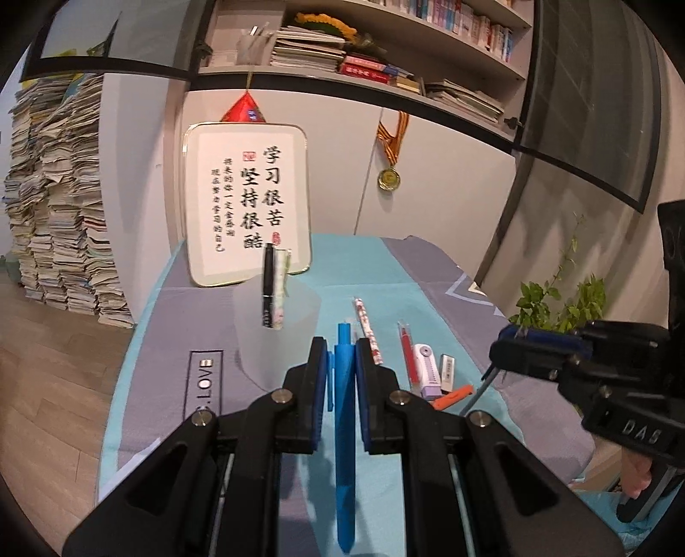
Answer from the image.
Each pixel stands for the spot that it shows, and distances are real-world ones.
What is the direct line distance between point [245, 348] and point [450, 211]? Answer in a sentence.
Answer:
From point [245, 348] to point [450, 211] it is 77.2 cm.
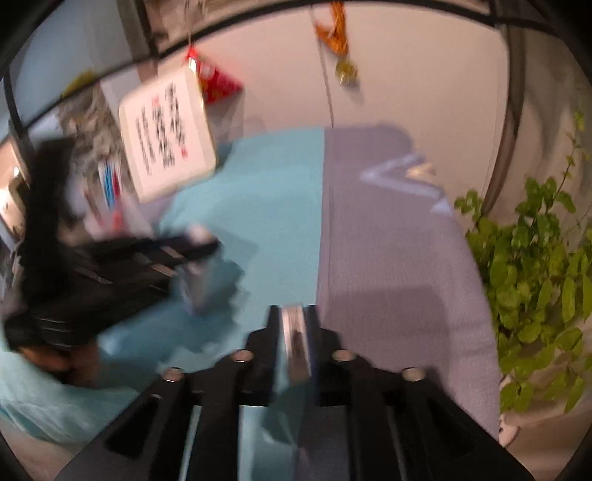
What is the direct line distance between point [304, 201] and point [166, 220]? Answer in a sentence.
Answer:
From point [304, 201] to point [166, 220] it is 21.4 cm.
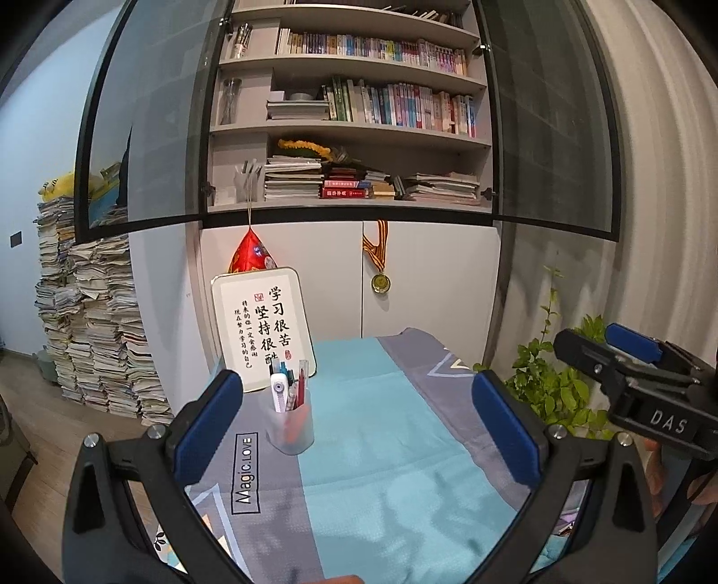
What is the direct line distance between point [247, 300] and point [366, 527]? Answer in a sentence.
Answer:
From point [247, 300] to point [366, 527] it is 46.0 cm.
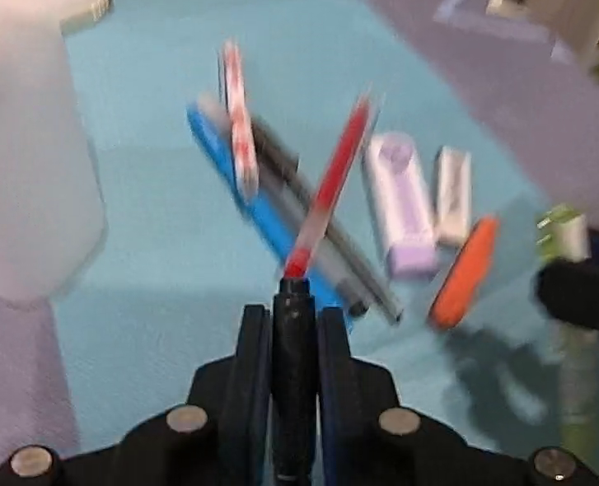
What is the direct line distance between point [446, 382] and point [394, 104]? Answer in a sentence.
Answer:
From point [446, 382] to point [394, 104] it is 16.9 cm.
